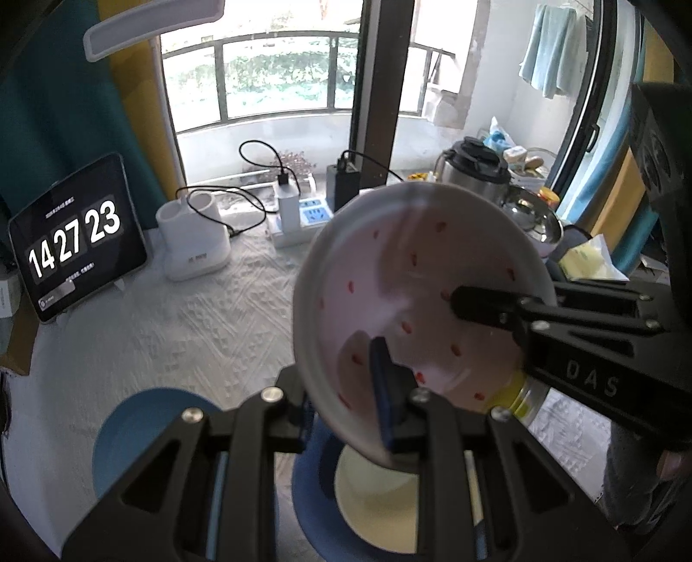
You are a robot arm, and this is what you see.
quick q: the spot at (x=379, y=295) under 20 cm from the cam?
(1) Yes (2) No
(1) Yes
